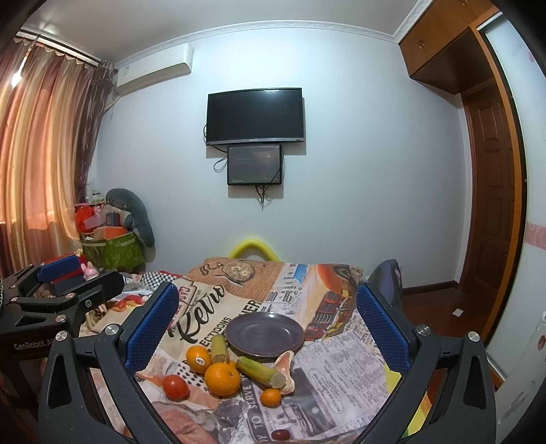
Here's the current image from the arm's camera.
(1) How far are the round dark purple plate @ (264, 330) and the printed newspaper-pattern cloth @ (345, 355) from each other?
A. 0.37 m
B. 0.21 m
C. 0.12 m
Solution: B
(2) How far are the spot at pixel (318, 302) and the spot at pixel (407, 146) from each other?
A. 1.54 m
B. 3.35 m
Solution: A
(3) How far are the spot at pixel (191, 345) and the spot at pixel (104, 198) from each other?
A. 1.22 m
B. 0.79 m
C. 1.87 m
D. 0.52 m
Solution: C
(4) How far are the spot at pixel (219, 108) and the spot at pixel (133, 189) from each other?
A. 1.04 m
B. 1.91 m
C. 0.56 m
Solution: A
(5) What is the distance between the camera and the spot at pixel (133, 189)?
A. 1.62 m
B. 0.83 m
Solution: A
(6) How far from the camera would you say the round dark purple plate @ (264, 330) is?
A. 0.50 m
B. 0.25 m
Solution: A
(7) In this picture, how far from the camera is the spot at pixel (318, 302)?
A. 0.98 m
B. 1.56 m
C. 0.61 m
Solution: C
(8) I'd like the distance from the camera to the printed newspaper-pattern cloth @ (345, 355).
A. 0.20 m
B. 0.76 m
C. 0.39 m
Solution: C
